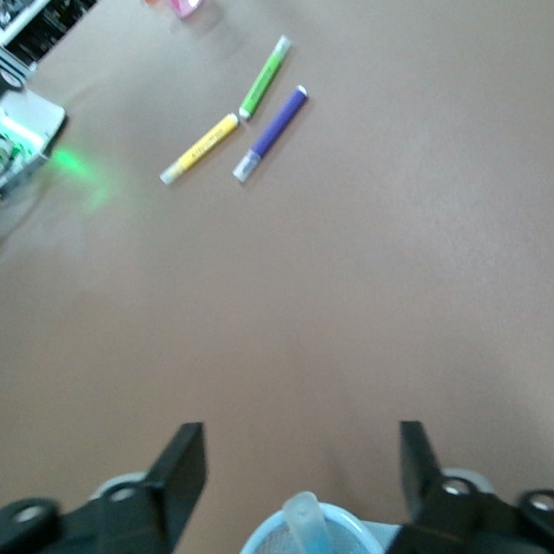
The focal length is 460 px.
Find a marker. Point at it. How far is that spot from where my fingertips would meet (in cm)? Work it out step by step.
Where the fingertips would meet: at (301, 439), depth ≈ 16.4 cm
Marker: at (296, 100), depth ≈ 53.5 cm
Ahead = object depth − fingertip depth = 53.5 − 16.4 = 37.1 cm
Right of the fingertips ≈ -3.1 cm
Down from the fingertips ≈ -26.2 cm
Straight-line distance = √(ahead² + right² + down²) = √(37.1² + (-3.1)² + (-26.2)²) = 45.5 cm
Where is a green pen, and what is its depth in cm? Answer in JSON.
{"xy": [277, 55], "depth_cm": 61.4}
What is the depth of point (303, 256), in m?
0.42
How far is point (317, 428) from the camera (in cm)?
33.0
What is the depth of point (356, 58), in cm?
52.5
